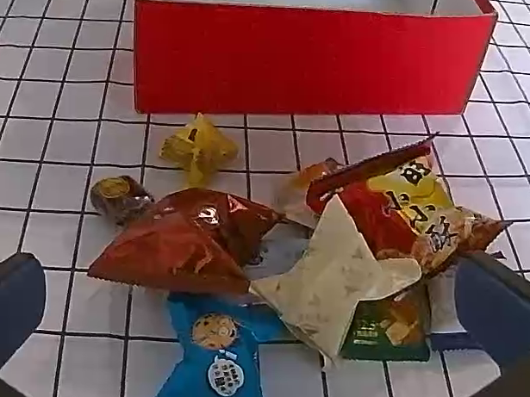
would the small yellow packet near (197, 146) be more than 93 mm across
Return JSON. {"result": false}
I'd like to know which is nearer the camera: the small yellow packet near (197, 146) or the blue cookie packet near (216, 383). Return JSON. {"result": "blue cookie packet"}
